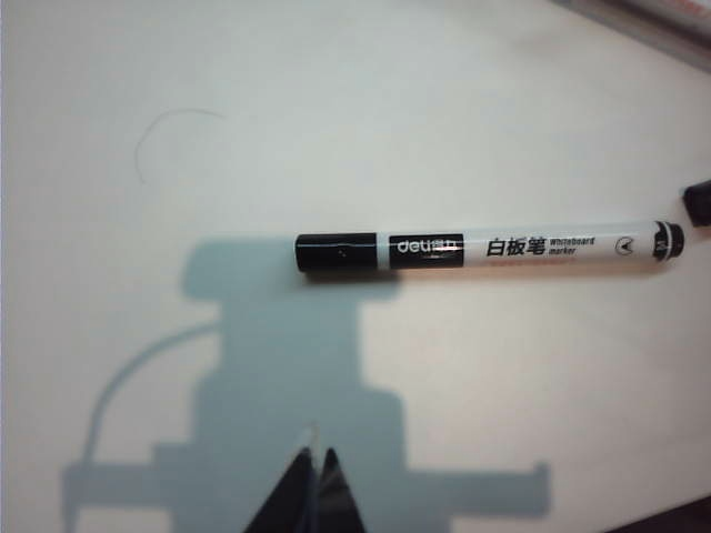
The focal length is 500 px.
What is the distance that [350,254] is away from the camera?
0.190 metres

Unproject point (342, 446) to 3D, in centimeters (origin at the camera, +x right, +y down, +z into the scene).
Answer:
(-0.9, 7.0, 19.6)

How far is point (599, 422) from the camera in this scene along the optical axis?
19.2 centimetres

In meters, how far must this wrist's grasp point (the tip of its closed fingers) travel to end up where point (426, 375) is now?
0.107

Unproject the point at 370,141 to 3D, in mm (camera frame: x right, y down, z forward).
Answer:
(2, -52, 207)

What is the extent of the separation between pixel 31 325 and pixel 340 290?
0.418 ft

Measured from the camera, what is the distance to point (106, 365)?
204 mm

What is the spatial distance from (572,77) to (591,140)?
0.027 metres

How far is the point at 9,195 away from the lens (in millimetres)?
213

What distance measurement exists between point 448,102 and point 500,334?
0.096 meters

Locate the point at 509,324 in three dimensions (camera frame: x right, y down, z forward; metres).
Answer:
(0.056, 0.022, 0.197)

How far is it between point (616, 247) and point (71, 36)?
0.239m

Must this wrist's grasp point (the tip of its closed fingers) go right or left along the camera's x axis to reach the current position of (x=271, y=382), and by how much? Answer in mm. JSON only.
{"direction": "left", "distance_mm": 28}

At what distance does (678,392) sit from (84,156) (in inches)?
10.02

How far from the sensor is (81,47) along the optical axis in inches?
8.55

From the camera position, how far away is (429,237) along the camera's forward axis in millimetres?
189

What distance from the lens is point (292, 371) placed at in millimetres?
200

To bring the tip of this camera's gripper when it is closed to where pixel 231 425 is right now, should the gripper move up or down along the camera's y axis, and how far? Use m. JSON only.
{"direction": "down", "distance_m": 0.024}

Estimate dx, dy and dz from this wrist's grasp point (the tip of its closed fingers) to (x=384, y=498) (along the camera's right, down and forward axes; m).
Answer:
(0.017, 0.050, 0.099)

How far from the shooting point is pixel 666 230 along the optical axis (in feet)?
0.607

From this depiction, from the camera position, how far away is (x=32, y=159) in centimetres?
21.4

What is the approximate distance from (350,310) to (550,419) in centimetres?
8.7
